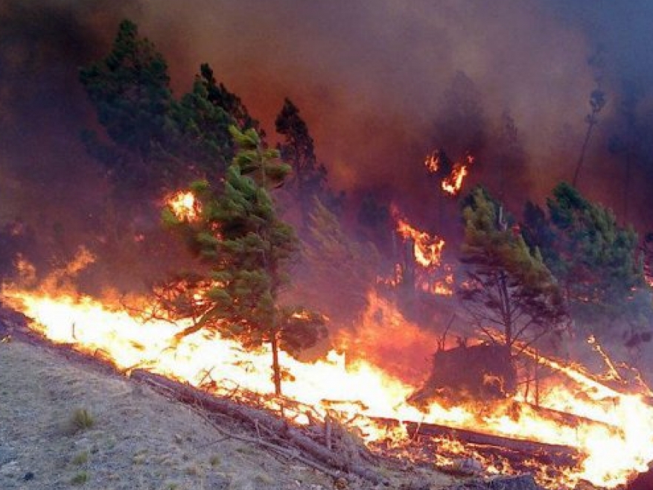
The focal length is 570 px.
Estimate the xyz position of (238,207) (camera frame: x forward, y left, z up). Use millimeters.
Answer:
(19022, 2906, 1243)

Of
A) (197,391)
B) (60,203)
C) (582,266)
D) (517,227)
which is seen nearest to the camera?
(197,391)

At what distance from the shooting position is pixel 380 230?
159ft

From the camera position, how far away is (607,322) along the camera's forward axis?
31885mm

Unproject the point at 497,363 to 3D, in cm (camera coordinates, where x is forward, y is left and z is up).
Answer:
(2481, -751, -523)

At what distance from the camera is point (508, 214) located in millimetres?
44244

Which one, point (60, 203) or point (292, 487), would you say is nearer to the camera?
point (292, 487)

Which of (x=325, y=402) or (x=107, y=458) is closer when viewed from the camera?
(x=107, y=458)

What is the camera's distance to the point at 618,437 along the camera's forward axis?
2050 cm

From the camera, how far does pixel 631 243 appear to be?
108 feet

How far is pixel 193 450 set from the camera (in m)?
12.1

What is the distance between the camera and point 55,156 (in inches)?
2096

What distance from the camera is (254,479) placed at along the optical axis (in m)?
11.3

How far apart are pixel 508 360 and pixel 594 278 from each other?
33.9ft

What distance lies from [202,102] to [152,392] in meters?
21.2

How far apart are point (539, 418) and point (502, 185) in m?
37.7

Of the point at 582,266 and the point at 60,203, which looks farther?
the point at 60,203

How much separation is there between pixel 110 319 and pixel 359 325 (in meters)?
15.4

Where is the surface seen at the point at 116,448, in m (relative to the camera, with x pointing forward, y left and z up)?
(11.47, 4.20, -4.08)

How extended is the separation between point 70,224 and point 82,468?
41.3 metres

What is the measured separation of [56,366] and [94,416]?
612 cm

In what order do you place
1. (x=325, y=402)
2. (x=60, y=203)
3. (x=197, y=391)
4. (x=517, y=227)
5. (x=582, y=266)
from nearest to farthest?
(x=197, y=391) → (x=325, y=402) → (x=582, y=266) → (x=517, y=227) → (x=60, y=203)

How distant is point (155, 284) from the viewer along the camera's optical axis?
24.9m
